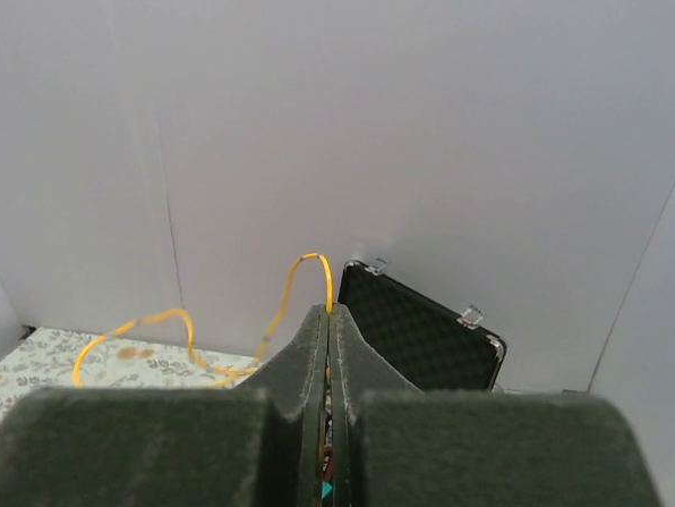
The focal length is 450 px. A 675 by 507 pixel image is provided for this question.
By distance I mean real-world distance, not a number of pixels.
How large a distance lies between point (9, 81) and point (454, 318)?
0.793 meters

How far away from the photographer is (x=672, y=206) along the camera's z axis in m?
0.634

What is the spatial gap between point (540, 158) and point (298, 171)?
1.196ft

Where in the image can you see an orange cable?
(330, 287)

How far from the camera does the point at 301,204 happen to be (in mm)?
741

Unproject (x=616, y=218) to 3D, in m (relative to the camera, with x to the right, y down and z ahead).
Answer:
(0.423, -0.053, 0.671)

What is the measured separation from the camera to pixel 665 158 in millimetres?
621

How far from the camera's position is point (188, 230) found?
79.9 centimetres

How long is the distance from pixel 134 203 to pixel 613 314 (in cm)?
85.3

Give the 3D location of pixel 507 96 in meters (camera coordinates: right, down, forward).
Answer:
(0.236, -0.216, 0.616)

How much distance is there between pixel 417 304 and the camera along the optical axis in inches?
26.91

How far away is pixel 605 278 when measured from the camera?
72.1 centimetres

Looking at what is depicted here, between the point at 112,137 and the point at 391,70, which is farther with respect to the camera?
the point at 112,137

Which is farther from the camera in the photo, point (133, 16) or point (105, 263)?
point (105, 263)

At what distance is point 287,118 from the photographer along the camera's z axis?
0.676 metres

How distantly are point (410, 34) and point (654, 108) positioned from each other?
34.0cm

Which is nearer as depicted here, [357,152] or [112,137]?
[357,152]

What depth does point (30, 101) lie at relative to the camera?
72.1cm
